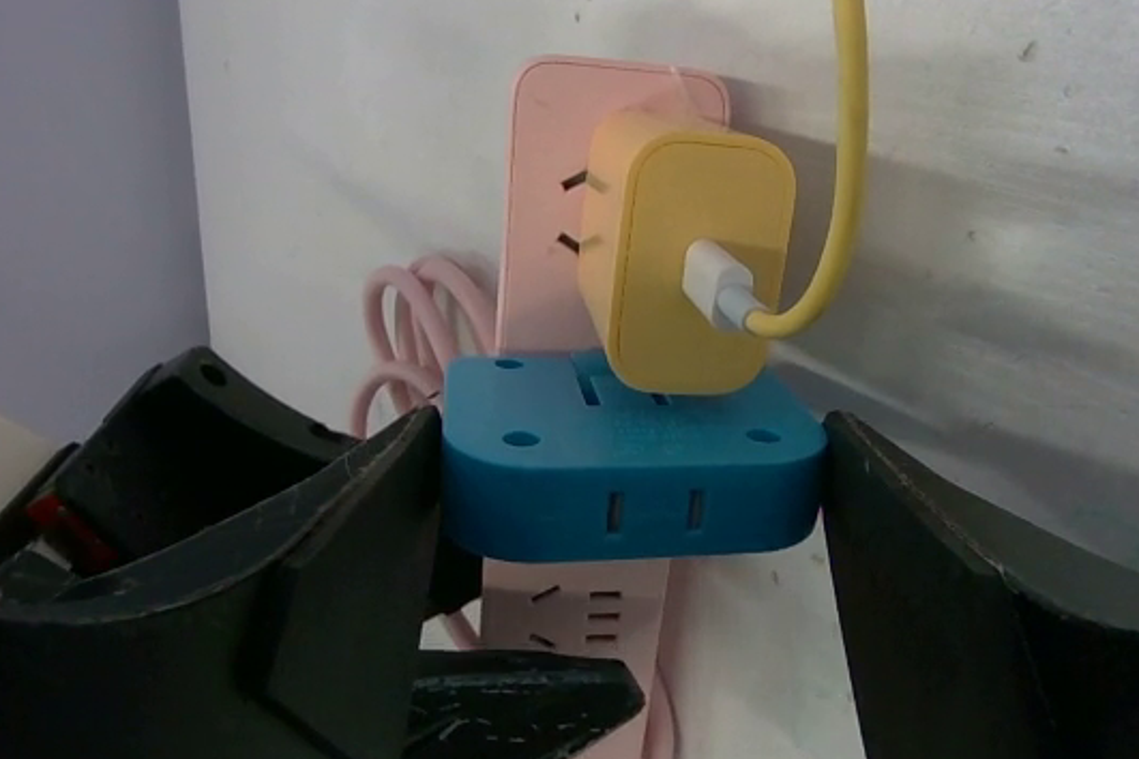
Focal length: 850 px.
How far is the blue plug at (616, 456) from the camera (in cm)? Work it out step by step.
True size ≈ 5.8 cm
Opposite edges: (445, 456), (822, 456)
Apparent size = 822 - 445 = 377 px
Depth = focal length × true size / apparent size = 850 × 5.8 / 377 = 13.1 cm
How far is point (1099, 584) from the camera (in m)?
0.07
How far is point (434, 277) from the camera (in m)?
0.28
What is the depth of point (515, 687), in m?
0.17
